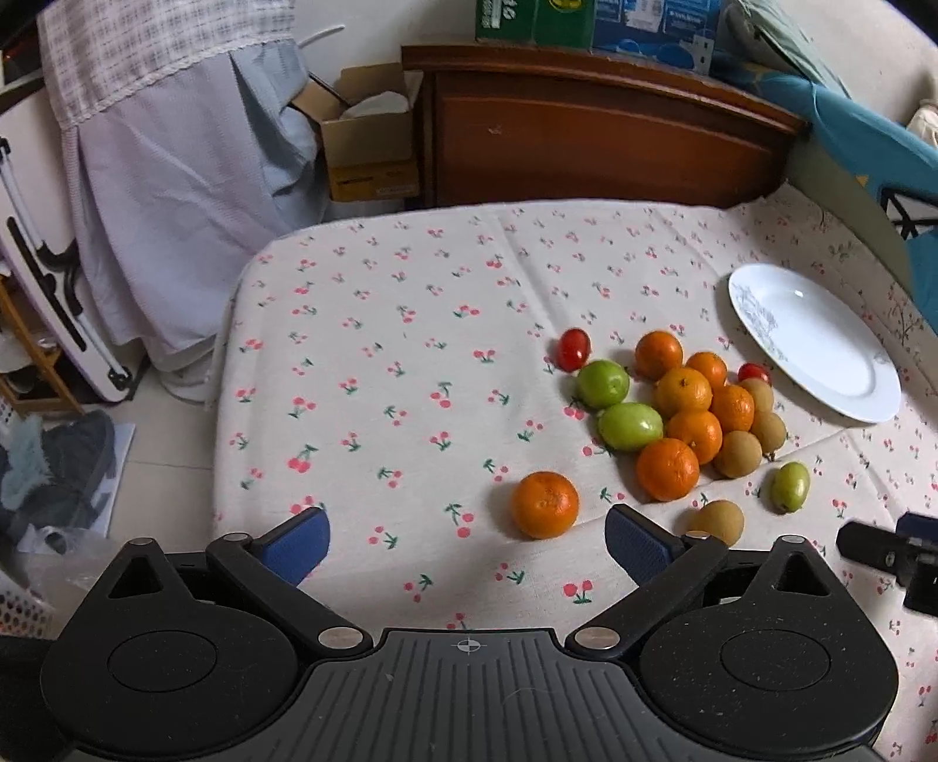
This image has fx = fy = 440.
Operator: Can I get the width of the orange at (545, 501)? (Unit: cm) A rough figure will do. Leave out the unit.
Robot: 3
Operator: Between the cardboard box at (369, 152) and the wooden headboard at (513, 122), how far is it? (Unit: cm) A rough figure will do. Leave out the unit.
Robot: 22
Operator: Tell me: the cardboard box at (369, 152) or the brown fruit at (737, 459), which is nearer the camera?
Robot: brown fruit
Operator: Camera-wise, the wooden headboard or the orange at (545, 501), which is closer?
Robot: orange
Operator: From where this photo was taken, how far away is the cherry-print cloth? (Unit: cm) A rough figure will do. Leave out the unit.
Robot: 25
